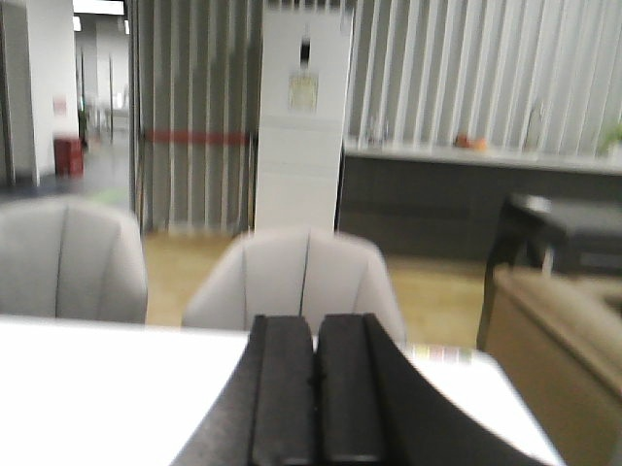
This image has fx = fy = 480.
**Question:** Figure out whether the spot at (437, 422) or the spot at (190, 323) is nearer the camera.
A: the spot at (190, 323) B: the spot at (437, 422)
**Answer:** B: the spot at (437, 422)

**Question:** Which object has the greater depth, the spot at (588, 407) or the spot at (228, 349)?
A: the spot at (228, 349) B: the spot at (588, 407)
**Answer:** B: the spot at (588, 407)

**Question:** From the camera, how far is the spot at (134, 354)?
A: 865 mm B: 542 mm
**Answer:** A: 865 mm

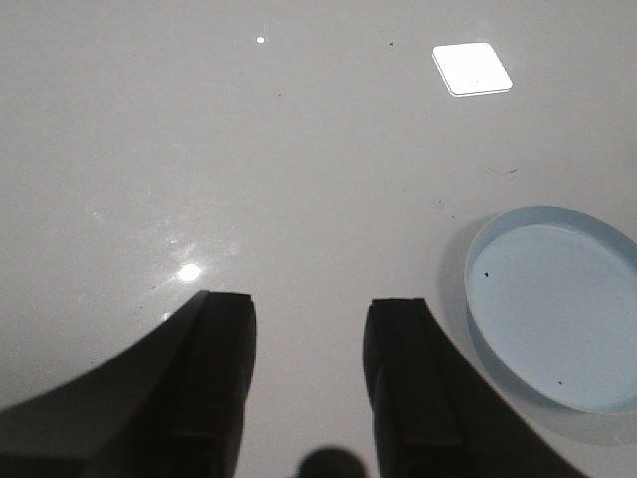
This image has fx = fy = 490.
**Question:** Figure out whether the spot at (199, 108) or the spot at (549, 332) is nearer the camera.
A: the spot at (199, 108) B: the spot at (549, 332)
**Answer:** B: the spot at (549, 332)

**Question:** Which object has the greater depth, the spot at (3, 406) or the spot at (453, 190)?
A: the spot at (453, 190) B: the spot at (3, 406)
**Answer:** A: the spot at (453, 190)

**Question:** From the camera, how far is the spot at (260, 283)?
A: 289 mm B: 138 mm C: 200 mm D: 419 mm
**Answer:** D: 419 mm

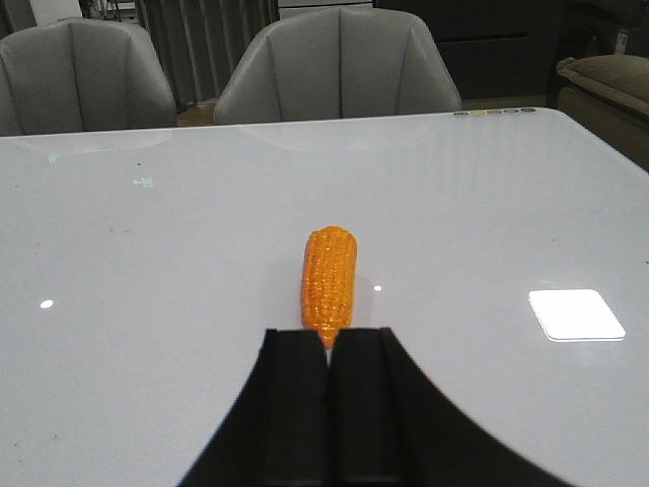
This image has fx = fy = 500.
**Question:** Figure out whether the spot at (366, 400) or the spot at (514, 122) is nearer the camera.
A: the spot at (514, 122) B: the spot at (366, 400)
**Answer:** B: the spot at (366, 400)

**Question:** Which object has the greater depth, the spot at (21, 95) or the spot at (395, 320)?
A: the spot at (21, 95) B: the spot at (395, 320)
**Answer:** A: the spot at (21, 95)

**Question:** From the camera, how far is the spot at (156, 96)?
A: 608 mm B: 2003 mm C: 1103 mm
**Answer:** C: 1103 mm

